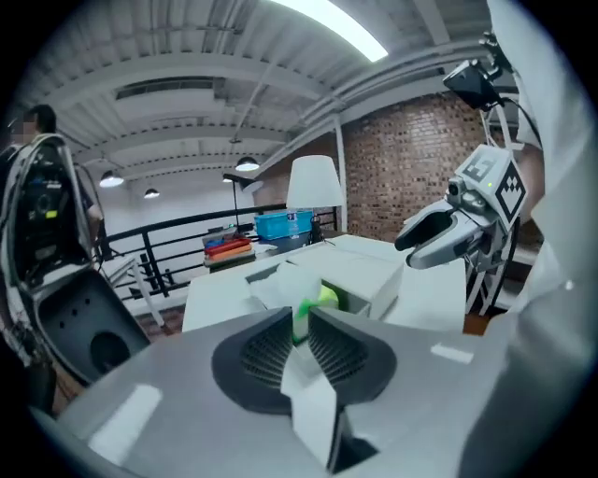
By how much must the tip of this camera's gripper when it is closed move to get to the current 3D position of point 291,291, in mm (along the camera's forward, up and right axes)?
(102, -29, -20)

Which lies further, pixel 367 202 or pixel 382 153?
pixel 367 202

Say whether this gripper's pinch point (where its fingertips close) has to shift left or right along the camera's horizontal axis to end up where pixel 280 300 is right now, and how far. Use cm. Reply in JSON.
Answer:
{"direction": "left", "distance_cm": 3.9}

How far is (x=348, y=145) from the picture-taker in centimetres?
229.6

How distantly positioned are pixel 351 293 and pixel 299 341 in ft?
0.369

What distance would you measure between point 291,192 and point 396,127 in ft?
7.687

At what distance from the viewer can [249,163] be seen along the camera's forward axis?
2987 millimetres

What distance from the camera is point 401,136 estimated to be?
59.70 inches

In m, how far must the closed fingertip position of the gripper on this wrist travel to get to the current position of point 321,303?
0.106

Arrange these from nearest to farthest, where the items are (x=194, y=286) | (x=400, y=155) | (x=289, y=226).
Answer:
1. (x=194, y=286)
2. (x=289, y=226)
3. (x=400, y=155)

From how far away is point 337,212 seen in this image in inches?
112.70

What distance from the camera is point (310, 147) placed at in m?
3.145

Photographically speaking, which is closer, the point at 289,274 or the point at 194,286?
the point at 289,274

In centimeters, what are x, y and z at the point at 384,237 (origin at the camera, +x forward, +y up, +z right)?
(216.3, 2.5, 141.9)

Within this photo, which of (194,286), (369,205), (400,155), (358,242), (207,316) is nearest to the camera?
(207,316)

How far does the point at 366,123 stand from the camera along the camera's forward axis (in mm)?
1869

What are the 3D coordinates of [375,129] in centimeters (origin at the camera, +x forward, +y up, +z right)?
(179.3, 179.3, 122.5)

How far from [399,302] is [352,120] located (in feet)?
9.895

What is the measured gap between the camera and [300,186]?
440 mm

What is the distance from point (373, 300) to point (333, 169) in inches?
16.37

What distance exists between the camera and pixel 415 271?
356 millimetres

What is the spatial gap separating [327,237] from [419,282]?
21.79 inches

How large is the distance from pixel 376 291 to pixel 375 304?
2.3 centimetres

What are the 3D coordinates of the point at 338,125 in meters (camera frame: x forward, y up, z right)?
(2.181, 2.138, 0.729)

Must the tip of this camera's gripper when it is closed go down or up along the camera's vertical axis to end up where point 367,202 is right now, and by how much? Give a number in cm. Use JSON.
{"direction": "up", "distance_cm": 70.3}

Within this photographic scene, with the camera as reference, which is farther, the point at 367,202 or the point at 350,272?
the point at 367,202

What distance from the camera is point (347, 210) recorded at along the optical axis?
8.766 ft
